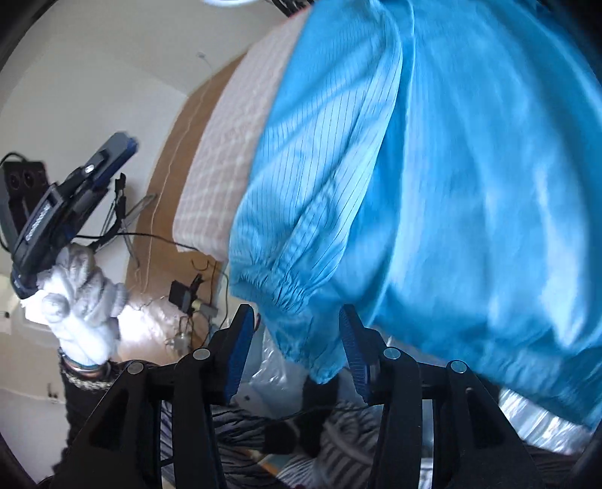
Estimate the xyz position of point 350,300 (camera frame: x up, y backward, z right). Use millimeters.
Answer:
(-31, -139, 32)

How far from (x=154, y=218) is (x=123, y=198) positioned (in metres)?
0.375

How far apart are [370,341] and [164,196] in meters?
1.763

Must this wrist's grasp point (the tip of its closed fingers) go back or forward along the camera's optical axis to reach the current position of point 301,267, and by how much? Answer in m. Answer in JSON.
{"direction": "forward", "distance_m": 0.026}

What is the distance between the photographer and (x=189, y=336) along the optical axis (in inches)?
34.27

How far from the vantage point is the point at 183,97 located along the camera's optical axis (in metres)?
1.990

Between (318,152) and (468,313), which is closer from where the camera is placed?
(468,313)

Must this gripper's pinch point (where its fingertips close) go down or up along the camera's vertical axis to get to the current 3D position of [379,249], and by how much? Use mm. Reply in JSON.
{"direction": "up", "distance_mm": 37}

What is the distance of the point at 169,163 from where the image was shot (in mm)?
1604

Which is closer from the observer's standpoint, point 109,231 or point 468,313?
point 468,313

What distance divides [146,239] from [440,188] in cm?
197.4

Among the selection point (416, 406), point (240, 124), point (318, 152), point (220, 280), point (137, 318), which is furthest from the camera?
point (137, 318)

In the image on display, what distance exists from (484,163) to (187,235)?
39.4 centimetres

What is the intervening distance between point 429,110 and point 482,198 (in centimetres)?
7.0

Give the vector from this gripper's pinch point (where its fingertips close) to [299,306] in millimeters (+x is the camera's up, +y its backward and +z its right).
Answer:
(-3, -35, 0)

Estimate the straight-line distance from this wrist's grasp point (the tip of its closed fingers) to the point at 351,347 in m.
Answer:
0.044

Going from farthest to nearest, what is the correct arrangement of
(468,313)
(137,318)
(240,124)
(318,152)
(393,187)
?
(137,318) > (240,124) > (318,152) > (393,187) > (468,313)

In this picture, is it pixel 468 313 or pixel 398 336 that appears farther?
pixel 398 336

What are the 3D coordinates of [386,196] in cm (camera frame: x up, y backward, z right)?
(3.1, -12.5, 5.1)

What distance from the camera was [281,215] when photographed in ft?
0.575

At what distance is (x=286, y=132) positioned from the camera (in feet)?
0.654

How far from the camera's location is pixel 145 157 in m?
1.927

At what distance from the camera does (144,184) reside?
200.3 centimetres

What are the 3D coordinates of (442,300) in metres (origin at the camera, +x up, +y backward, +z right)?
(-0.025, -0.097, 0.071)

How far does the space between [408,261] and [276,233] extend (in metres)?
0.102

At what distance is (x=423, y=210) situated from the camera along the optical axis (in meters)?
0.109

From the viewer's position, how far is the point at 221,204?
0.968 feet
